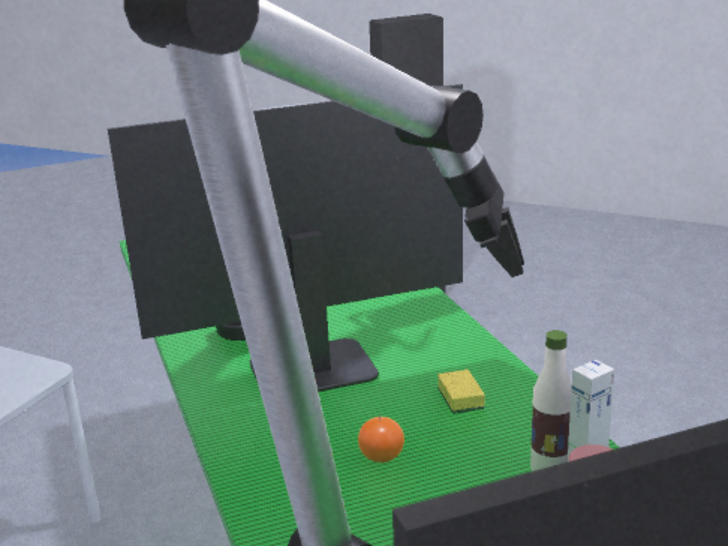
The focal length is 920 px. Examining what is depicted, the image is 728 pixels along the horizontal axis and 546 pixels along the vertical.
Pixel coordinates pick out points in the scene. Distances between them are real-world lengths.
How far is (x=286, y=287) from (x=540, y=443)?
0.654 meters

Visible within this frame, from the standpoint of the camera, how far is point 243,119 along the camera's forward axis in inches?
31.22

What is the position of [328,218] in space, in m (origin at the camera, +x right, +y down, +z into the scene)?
(-0.062, -0.097, 1.634)

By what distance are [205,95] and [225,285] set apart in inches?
34.46

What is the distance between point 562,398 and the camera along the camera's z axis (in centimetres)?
135.1

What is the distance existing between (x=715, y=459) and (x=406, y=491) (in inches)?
34.35

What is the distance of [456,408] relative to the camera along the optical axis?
158.0 centimetres

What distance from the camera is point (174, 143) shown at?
59.06 inches

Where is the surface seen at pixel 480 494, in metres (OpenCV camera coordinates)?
(0.065, 0.125, 0.521)

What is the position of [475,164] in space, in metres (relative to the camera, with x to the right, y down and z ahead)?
(0.140, -0.137, 1.172)

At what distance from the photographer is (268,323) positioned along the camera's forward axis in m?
0.888

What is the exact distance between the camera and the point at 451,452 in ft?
4.860

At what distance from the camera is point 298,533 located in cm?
109.5

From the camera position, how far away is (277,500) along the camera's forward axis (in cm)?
138.4

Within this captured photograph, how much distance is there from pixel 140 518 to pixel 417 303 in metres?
1.012

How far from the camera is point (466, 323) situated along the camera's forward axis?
74.62 inches
